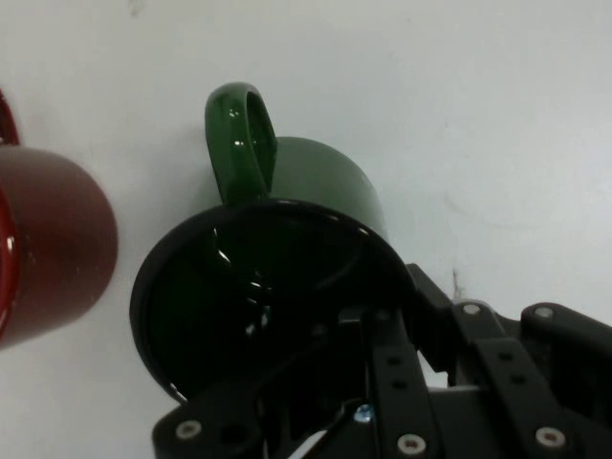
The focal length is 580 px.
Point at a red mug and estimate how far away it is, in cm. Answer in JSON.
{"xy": [58, 227], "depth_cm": 21.9}
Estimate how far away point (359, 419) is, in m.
0.113
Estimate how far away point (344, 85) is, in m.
0.259
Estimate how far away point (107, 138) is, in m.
0.269
